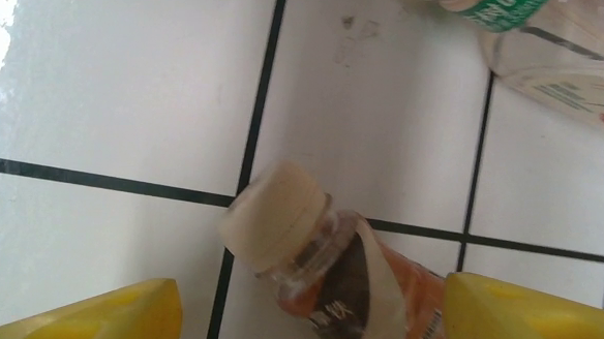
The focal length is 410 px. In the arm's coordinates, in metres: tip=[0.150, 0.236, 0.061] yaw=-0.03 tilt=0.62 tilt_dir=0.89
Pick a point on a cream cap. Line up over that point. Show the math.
Cream cap: at (274, 216)
Spot straight below the gripper: (278, 271)
Error right in the image ≈ 0.000 m
Error up in the image ≈ 0.016 m
Image right, in the arm's axes = (cos(yaw), sin(yaw)) = (cos(-0.03), sin(-0.03)) = (1.000, -0.030)
Image up, in the arm's axes = (-sin(yaw), cos(yaw)) = (0.030, 1.000)
Move = error right * image right + error up * image up = 0.000 * (1.000, -0.030) + 0.016 * (0.030, 1.000) = (0.000, 0.016) m
Target = tip + move = (0.150, 0.236) + (0.000, 0.016) = (0.150, 0.252) m
Length of the move = sqrt(0.000^2 + 0.016^2) = 0.016 m
Lined up before the move (within 0.02 m)? 0.016 < 0.02, so yes
